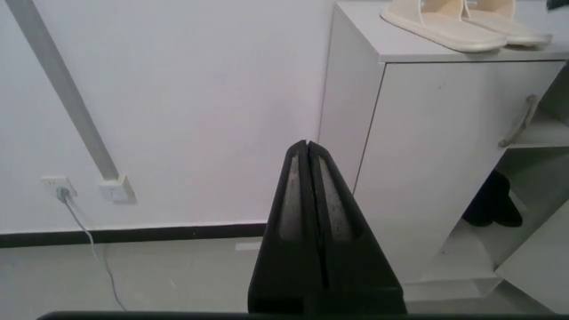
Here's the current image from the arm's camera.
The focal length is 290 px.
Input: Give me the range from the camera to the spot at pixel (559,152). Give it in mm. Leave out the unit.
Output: 676
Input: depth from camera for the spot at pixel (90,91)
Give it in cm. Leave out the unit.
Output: 69.2
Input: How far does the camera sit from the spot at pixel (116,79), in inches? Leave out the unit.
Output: 26.8
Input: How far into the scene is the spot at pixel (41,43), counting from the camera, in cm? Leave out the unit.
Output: 60.9
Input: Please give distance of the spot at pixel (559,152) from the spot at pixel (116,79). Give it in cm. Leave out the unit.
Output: 106.4
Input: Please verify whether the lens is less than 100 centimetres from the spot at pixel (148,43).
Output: yes
